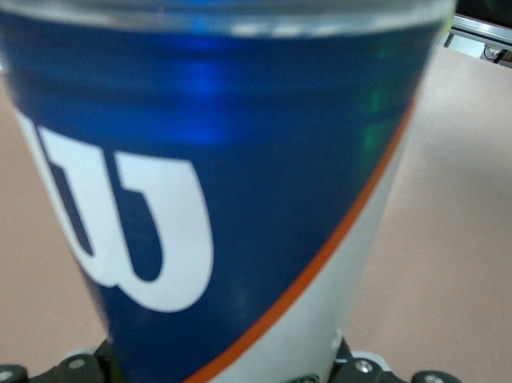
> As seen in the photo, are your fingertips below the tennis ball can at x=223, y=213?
yes
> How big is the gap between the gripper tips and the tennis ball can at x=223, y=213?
10.7 cm
